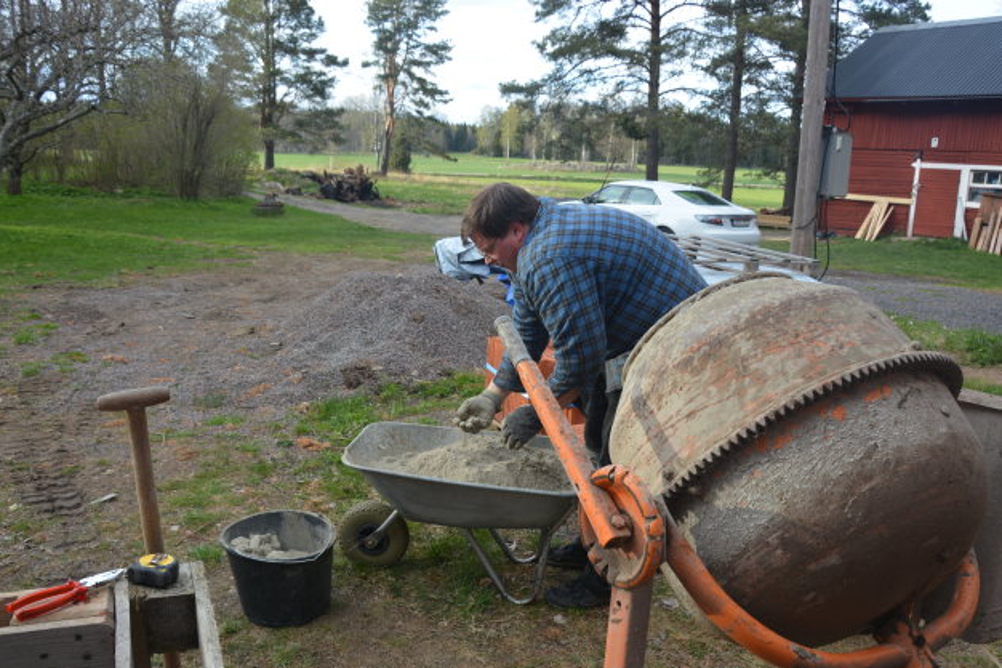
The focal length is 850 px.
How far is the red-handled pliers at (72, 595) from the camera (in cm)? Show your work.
Opposite edges: (6, 612), (126, 571)
Real size across the view ≈ 29.5 cm
Apparent size = √((126 - 6)² + (612 - 571)²) = 127 px
Distance from the camera = focal length × real size / apparent size = 850 × 29.5 / 127 = 197.4 cm
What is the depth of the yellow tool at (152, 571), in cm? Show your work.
Opposite edges: (126, 571), (179, 571)
Real size across the view ≈ 13.4 cm
Apparent size = 179 - 126 = 53 px
Distance from the camera = focal length × real size / apparent size = 850 × 13.4 / 53 = 214.9 cm
